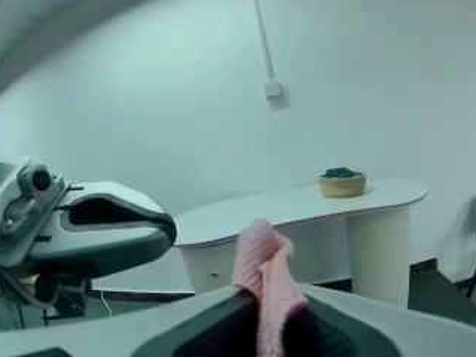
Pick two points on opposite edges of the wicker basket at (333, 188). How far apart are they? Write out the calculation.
True size ~ 19.3 cm
Edge pixels: (320, 185), (365, 185)
Size in the image = 365 - 320 = 45 px
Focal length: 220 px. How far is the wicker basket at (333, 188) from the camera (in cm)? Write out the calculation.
Distance = focal length * true size / size in the image = 220 * 19.3 / 45 = 94.4 cm
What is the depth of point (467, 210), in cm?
122.6
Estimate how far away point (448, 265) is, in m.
1.287
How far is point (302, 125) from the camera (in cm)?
125.7
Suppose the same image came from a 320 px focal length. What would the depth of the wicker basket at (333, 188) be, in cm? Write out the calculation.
Distance = focal length * true size / size in the image = 320 * 19.3 / 45 = 137.2 cm
